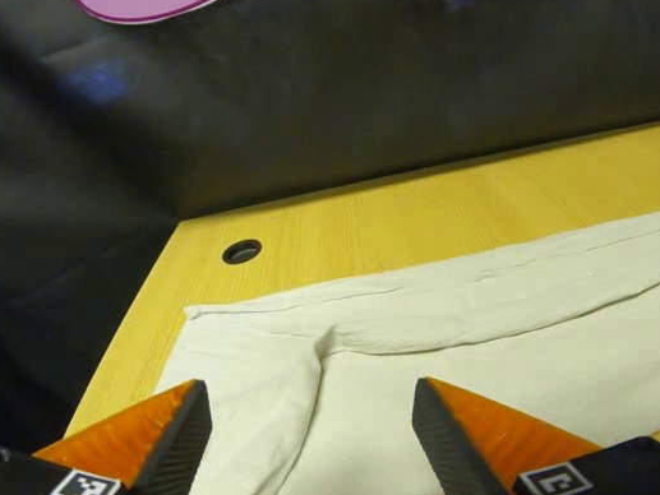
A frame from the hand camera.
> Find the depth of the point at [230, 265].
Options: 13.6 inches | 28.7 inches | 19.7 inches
19.7 inches
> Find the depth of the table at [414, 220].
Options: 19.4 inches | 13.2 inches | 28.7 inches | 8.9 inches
19.4 inches
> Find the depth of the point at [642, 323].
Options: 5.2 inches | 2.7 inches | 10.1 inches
10.1 inches
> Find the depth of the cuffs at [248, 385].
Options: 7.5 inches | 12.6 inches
12.6 inches
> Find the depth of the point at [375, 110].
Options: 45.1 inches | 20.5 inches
20.5 inches
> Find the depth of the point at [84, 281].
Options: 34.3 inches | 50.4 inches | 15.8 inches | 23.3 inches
23.3 inches
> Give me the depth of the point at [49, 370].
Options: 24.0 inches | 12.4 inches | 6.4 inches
24.0 inches
